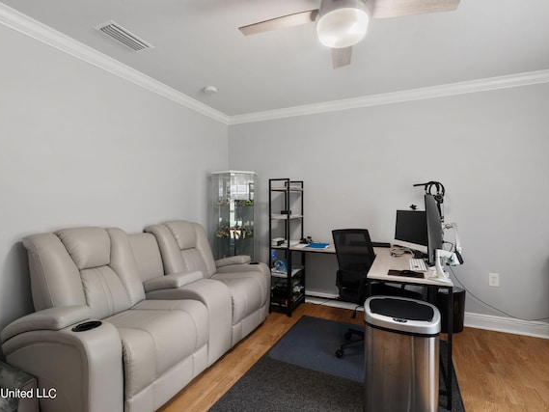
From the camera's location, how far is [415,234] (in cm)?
277

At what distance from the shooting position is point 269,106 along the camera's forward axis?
3.80 m

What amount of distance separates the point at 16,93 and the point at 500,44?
3.65 metres

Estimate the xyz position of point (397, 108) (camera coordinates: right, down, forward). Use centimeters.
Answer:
(145, -115, 334)

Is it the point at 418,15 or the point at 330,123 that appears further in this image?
the point at 330,123

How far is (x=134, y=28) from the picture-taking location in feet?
6.88

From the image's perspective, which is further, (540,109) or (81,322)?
(540,109)

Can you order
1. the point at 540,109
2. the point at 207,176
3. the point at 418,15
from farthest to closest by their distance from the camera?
the point at 207,176 → the point at 540,109 → the point at 418,15

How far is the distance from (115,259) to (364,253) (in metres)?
2.12

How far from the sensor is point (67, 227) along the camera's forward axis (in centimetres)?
229

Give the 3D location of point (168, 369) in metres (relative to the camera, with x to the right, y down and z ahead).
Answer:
(-0.69, 1.06, 1.87)

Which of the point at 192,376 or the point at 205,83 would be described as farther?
the point at 205,83

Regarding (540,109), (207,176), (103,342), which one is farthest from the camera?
(207,176)

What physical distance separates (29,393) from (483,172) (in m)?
4.06

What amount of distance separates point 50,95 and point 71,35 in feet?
1.59

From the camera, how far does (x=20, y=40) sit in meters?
2.04

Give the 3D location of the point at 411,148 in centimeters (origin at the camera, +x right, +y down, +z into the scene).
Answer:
(159, -67, 328)

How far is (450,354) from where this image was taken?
1.89 meters

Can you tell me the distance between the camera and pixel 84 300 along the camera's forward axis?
201 cm

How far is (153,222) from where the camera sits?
122 inches

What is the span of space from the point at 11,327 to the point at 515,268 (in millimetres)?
4222

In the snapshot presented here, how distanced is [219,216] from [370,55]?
2.53m

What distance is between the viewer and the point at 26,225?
206cm
